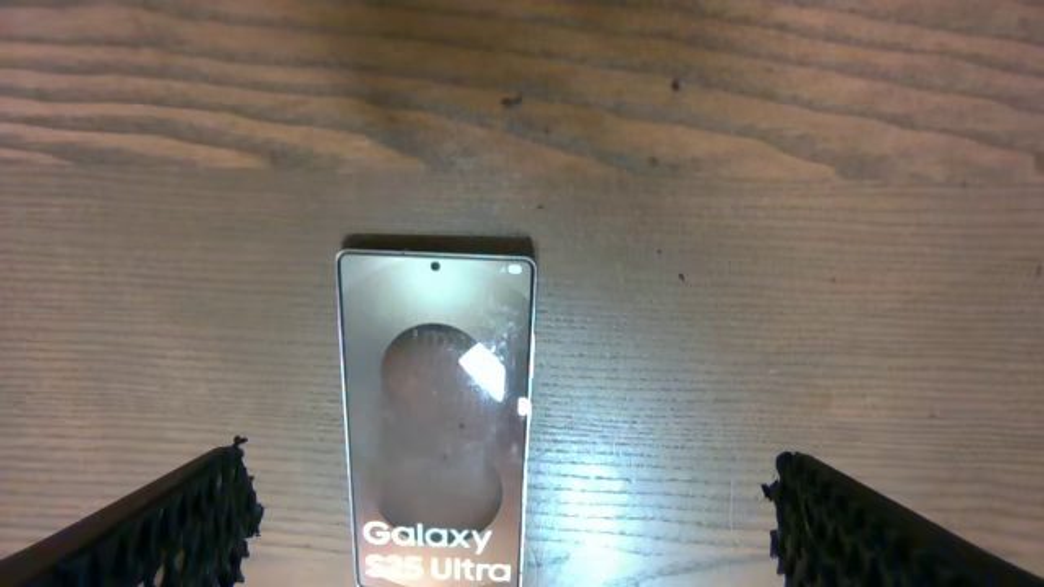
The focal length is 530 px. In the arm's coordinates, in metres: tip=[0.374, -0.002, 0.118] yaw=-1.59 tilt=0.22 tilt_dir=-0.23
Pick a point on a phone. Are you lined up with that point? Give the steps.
Phone: at (436, 307)
Where the gripper would land: (509, 309)
Offset right in the picture ≈ -0.029 m
Offset up in the picture ≈ 0.000 m
Picture right, in the arm's axes = (cos(yaw), sin(yaw)) = (cos(-1.59), sin(-1.59)) = (-0.019, -1.000)
Picture up, in the arm's axes = (-sin(yaw), cos(yaw)) = (1.000, -0.019)
Move = offset right × picture right + offset up × picture up = -0.029 × (-0.019, -1.000) + 0.000 × (1.000, -0.019) = (0.001, 0.029) m
New position = tip + move = (0.374, -0.002) + (0.001, 0.029) = (0.375, 0.027) m
Distance to move = √(0.001² + 0.029²) = 0.029 m
Lined up (within 0.02 m)? 0.029 ≥ 0.02, so no
